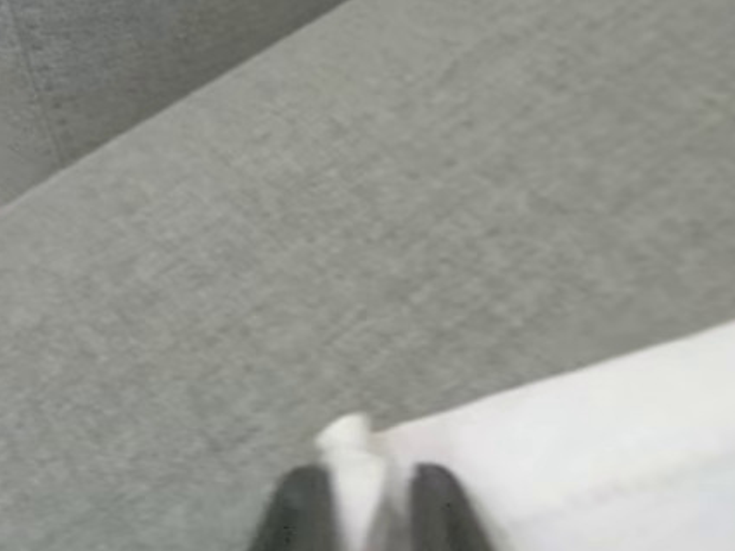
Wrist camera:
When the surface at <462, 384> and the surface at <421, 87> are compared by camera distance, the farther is the surface at <421, 87>.
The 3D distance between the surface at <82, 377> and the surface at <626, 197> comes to 77 millimeters.
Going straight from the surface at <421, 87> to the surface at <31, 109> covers 178 millimeters.
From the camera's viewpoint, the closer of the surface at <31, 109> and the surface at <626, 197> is the surface at <626, 197>.
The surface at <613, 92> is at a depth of 126 millimeters.
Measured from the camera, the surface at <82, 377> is 115 millimeters away.
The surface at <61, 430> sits 110 millimeters from the camera.
